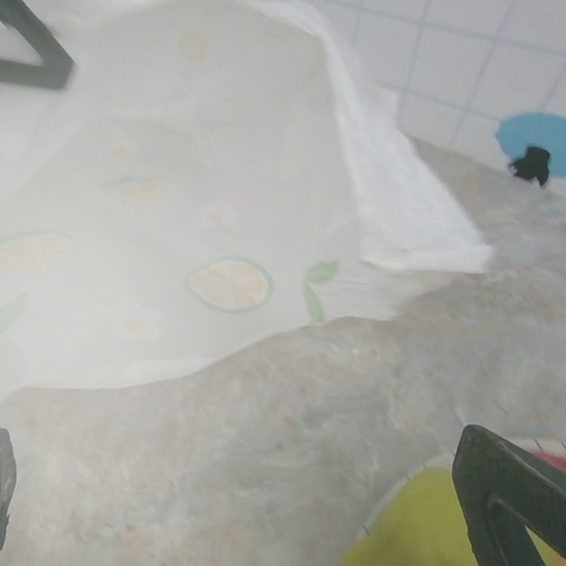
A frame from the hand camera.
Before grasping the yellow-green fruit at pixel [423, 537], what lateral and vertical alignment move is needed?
right: 75mm, down: 96mm
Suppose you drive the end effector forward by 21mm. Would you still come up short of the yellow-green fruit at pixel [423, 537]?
yes
